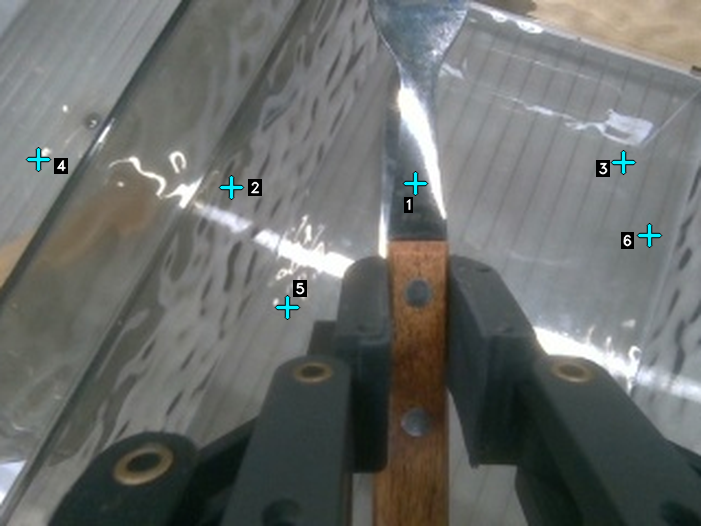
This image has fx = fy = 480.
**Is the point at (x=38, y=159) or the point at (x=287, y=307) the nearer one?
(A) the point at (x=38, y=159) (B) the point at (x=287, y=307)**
B

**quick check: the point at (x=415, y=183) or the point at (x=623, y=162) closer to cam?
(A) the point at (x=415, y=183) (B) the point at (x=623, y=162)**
A

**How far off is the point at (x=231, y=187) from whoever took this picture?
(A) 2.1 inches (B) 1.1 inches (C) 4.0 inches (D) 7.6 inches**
D

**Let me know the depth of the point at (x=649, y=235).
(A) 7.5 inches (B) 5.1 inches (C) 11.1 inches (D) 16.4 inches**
A

